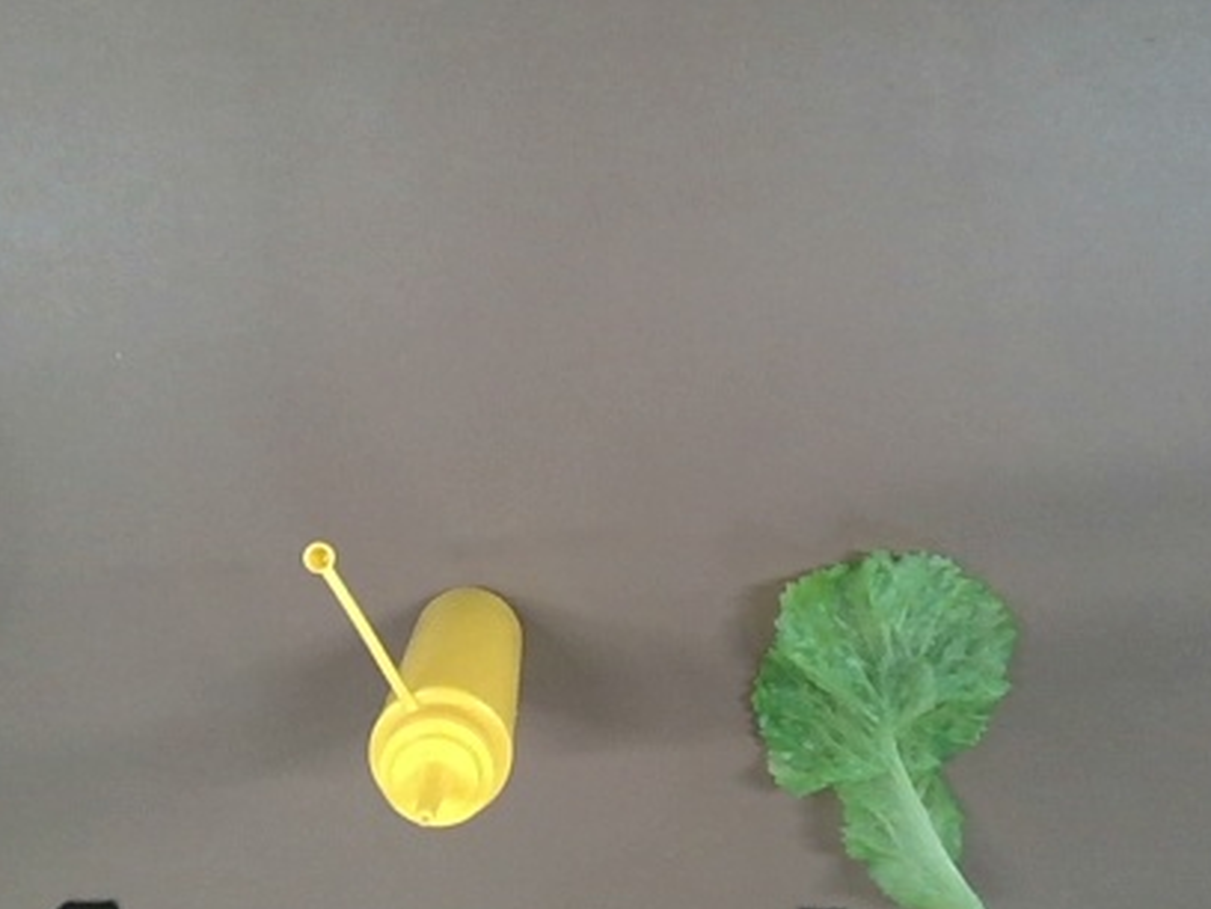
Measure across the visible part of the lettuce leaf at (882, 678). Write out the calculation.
Actual size ≈ 13.8 cm
Opposite edges: (864, 862), (895, 555)
Apparent size = √((895 − 864)² + (862 − 555)²) = 309 px
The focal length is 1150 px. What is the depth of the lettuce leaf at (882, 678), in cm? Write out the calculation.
Distance from the camera = focal length × actual size / apparent size = 1150 × 13.8 / 309 = 51.4 cm
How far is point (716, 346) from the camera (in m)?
0.492
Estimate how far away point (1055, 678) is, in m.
0.519
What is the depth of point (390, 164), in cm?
47.9
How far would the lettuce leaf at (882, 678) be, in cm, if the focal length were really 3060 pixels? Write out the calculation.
Distance from the camera = focal length × actual size / apparent size = 3060 × 13.8 / 309 = 136.7 cm
